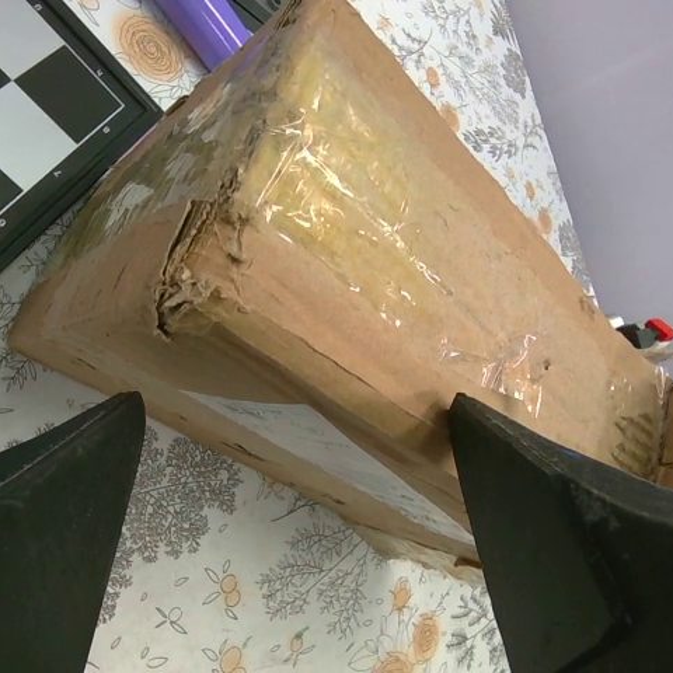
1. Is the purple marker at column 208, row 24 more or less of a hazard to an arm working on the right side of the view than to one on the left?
Less.
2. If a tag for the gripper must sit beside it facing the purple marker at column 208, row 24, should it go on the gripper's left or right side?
Left.
